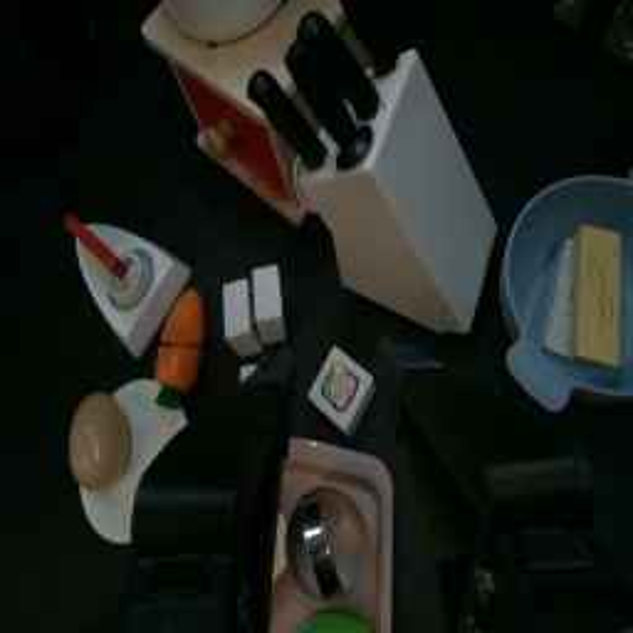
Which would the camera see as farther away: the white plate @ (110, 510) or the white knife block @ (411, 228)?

white plate

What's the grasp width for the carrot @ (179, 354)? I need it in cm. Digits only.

3.5

